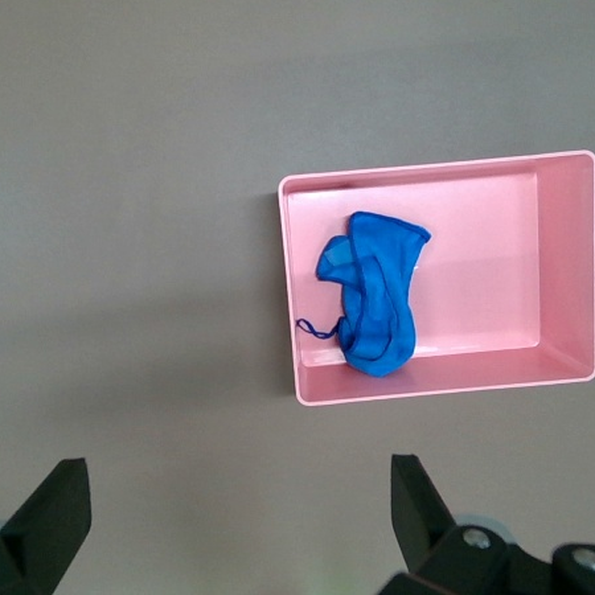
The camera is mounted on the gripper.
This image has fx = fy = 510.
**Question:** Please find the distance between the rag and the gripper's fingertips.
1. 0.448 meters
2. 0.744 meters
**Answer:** 1.

